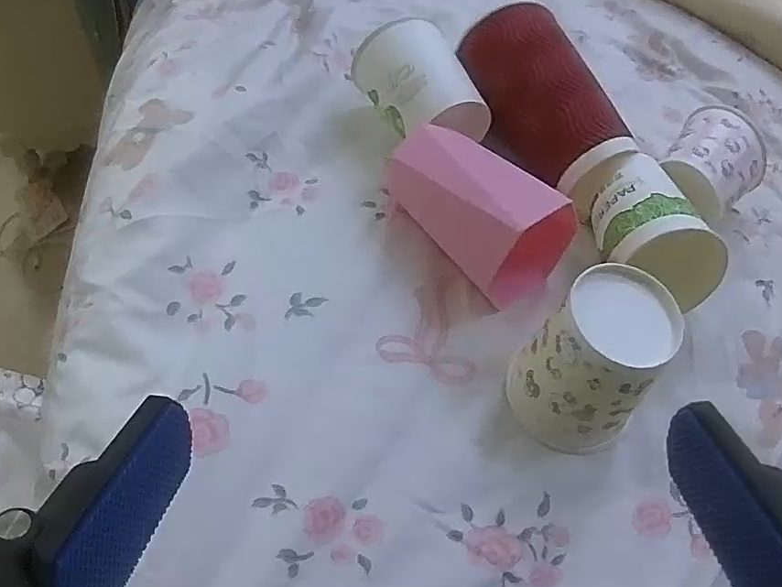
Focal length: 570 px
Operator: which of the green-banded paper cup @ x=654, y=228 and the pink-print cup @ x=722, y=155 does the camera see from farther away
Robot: The pink-print cup lies farther out.
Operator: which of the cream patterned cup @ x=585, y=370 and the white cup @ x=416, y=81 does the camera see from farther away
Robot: The white cup lies farther out.
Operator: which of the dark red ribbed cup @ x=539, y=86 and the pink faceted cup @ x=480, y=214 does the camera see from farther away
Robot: The dark red ribbed cup lies farther out.
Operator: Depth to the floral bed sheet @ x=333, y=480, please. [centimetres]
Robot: It's about 22.3cm away.
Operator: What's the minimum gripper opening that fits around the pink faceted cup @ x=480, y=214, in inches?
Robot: About 2.2in.
